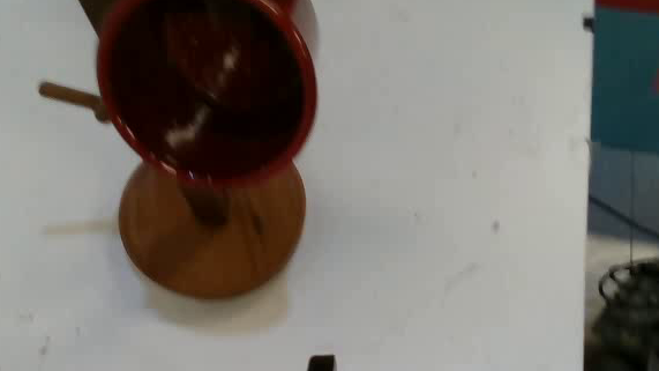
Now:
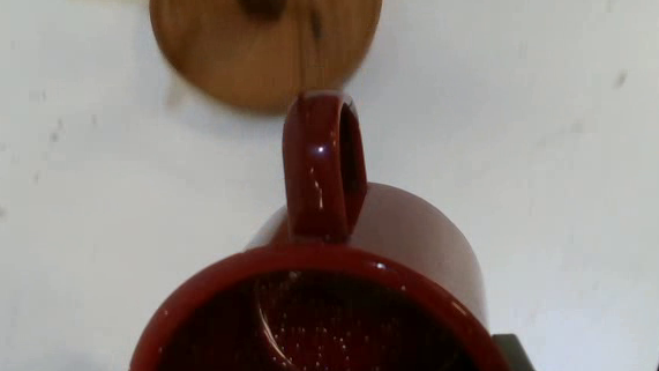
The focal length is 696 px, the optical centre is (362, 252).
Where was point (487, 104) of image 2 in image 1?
[403, 261]
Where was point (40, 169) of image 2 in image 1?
out of view
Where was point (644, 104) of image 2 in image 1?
[521, 243]
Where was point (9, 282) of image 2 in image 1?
out of view
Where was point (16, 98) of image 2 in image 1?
[8, 323]
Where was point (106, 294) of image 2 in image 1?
out of view
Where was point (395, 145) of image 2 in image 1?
[336, 304]
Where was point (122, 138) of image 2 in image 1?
[106, 339]
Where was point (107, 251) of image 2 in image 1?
out of view
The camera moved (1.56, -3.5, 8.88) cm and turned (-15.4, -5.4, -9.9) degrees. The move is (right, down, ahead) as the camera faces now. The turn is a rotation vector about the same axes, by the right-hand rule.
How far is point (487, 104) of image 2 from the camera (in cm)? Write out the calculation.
Same point in image 1: (403, 261)
Lens distortion: small
Without the rotation = (403, 261) rotated by (15.4, 5.4, 9.9) degrees = (486, 83)
Disparity in y = 83 - 104 = -21 px
Pixels from centre = 83 - 252 = -169 px
Depth = (focal length * move down - pixels from centre * move ahead) / disparity = (696 * (-3.5) - (-169) * 8.88) / (-21) = (-2436 - (-1500.72)) / (-21) = -935.28 / (-21) = 44.5 cm
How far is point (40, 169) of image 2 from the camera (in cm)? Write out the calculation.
Same point in image 1: out of view, so can't triangulate
Depth by eye: about 45.4 cm
